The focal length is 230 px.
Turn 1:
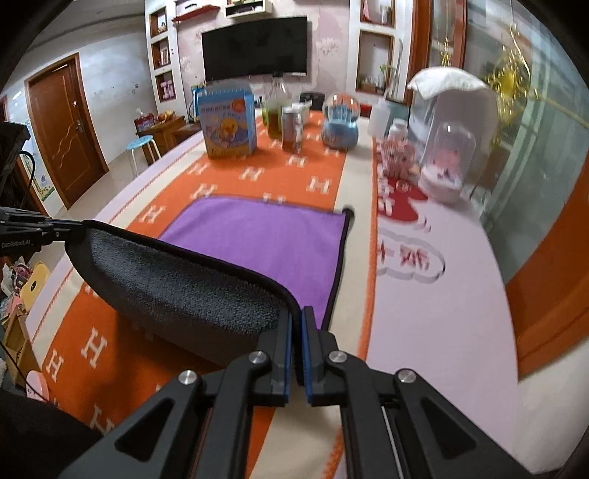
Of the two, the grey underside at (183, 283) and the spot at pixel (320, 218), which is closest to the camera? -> The grey underside at (183, 283).
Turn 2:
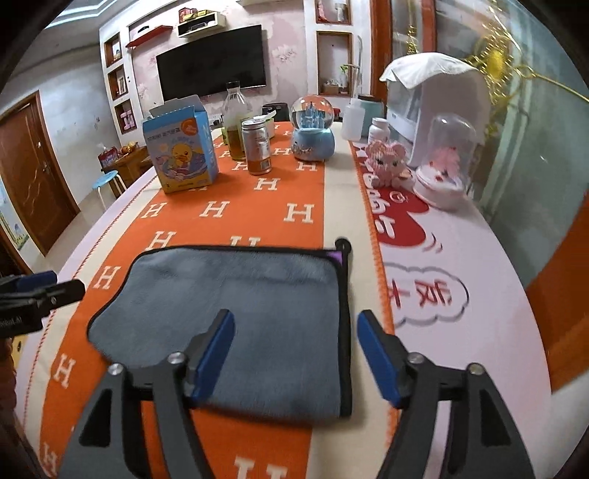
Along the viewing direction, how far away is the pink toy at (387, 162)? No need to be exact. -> 368 mm.
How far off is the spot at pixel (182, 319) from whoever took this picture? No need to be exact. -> 208 mm.
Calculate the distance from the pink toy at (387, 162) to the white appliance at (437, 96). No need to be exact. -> 201 mm.
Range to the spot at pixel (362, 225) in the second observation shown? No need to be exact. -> 320 mm.
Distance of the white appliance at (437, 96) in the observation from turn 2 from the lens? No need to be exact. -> 302 mm.
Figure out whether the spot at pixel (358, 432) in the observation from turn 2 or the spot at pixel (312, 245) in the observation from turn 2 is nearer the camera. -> The spot at pixel (358, 432) in the observation from turn 2.
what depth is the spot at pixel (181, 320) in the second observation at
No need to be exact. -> 208 mm.
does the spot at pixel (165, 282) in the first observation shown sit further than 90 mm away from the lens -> Yes.
